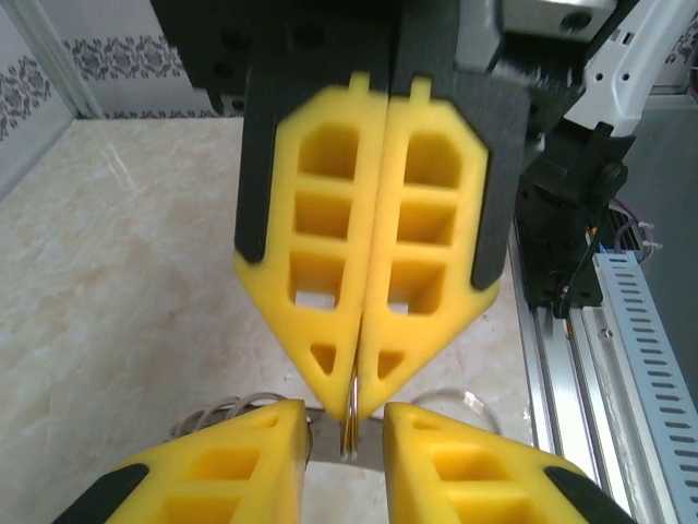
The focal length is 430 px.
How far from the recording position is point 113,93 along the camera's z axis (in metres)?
0.786

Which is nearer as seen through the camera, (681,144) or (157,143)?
(681,144)

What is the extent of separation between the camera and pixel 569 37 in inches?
3.81

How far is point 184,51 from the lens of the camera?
101 millimetres

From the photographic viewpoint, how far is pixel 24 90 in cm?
70.1

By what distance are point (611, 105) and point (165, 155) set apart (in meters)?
0.583

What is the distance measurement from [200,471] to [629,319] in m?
0.449

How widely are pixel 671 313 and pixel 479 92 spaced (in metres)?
0.442

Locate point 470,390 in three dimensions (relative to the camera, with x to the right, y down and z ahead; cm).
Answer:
(11.4, 11.0, 37.8)

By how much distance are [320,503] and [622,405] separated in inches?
10.35

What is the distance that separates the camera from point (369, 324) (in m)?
0.082

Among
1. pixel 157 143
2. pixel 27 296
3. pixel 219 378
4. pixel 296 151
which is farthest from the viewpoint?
pixel 157 143

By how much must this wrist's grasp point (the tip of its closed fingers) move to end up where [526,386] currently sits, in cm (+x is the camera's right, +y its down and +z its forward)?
(16.2, 7.2, 28.2)

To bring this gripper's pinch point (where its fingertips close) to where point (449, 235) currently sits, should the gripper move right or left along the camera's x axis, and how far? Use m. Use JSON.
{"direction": "right", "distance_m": 0.020}

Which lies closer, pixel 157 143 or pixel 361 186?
pixel 361 186

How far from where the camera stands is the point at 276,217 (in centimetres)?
8.0

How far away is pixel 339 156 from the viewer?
86 mm

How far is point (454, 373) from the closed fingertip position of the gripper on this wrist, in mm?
319

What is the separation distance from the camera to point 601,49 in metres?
0.332

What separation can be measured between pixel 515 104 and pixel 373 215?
3.4 centimetres

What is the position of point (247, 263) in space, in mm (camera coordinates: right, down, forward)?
(-18, 0, 80)

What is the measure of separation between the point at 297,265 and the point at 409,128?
3.4 cm

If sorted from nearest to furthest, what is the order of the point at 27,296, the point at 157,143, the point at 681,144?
1. the point at 27,296
2. the point at 681,144
3. the point at 157,143

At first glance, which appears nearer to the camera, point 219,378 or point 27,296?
point 219,378

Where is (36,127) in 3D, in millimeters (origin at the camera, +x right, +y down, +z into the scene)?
(-520, -236, 723)

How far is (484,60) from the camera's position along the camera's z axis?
0.079m

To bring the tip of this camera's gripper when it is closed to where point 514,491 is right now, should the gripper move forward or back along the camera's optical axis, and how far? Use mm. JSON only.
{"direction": "back", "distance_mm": 34}
